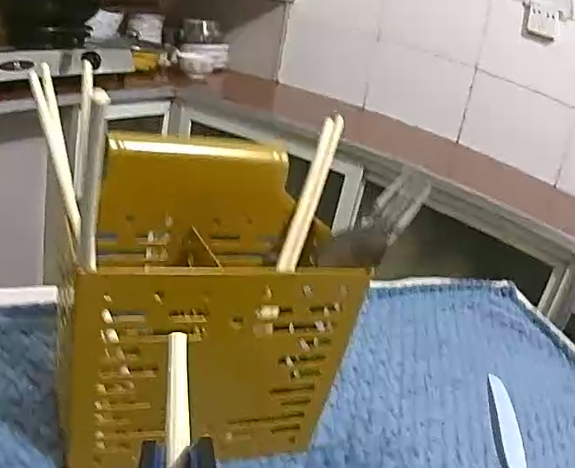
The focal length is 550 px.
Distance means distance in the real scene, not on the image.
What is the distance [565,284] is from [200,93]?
0.966 metres

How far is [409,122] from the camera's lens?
5.580 feet

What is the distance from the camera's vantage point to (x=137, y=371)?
0.813ft

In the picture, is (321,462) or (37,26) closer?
(321,462)

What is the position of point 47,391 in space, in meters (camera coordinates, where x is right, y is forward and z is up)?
(-0.150, 0.312, -0.098)

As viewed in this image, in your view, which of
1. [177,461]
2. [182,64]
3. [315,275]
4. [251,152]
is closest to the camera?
[177,461]

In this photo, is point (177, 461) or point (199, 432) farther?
point (199, 432)

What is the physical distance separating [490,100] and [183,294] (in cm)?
153.6

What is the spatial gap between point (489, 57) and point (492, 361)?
1.283 m

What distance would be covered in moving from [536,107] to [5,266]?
4.978 ft

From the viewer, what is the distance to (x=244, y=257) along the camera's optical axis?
33.8 centimetres

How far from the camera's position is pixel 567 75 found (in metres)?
1.407

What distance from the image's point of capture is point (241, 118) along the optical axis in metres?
1.312

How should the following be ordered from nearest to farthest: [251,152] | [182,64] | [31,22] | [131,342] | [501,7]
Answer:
[131,342] < [251,152] < [31,22] < [501,7] < [182,64]

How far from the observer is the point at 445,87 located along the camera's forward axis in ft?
5.292

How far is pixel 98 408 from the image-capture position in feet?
0.815

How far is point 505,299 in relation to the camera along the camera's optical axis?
629 millimetres

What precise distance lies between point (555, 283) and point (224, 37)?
4.735 ft

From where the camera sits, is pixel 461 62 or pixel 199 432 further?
pixel 461 62

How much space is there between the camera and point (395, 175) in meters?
1.154

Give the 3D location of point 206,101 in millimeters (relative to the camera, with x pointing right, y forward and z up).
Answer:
(-194, 1354, 337)

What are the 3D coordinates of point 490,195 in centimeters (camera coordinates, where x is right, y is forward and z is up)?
(42.1, 108.3, 8.9)

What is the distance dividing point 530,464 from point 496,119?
1.368 metres
